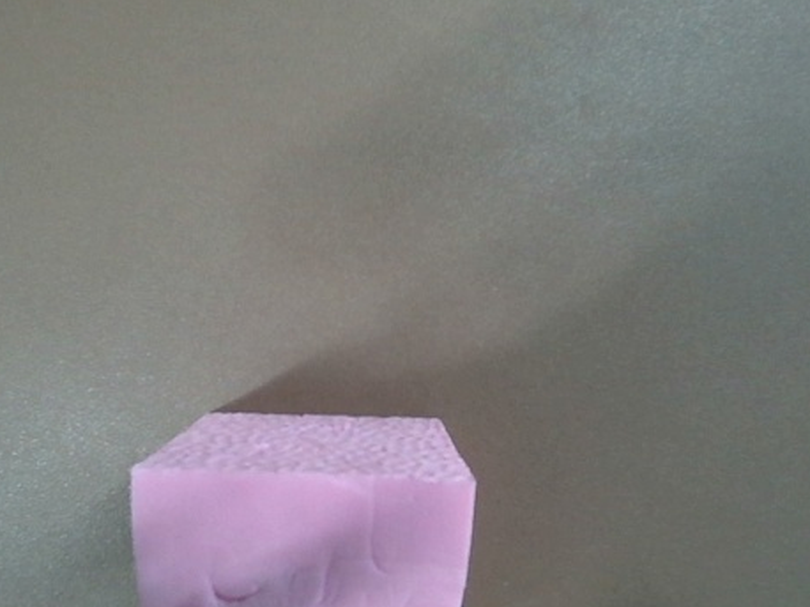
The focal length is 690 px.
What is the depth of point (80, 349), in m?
0.18
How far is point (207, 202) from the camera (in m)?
0.17
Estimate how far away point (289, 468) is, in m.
0.12
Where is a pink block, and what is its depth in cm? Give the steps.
Pixel: (303, 540)
Opposite edges: (140, 603), (460, 603)
Span in the image = 460 - 140 = 320 px
Real span ~ 5.7 cm
Depth = focal length * real span / span in the image = 690 * 5.7 / 320 = 12.3 cm
